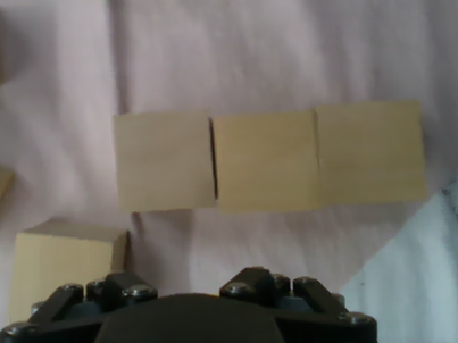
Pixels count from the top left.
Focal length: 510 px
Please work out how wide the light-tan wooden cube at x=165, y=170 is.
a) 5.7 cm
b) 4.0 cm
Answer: a)
